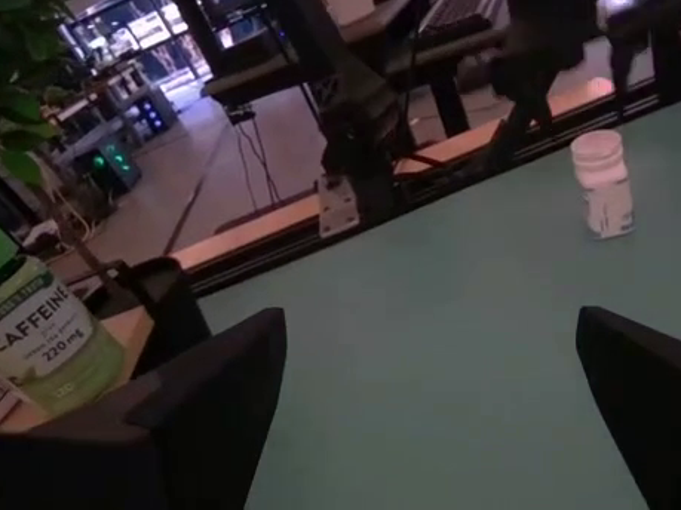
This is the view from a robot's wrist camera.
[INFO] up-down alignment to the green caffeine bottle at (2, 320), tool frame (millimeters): 48 down
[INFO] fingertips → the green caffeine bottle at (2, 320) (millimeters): 210
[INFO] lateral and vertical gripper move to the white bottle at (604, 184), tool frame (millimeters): 163 right, then 29 down
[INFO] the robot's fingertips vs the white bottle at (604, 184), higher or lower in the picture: lower
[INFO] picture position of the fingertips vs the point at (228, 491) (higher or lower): higher
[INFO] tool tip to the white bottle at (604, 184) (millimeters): 331
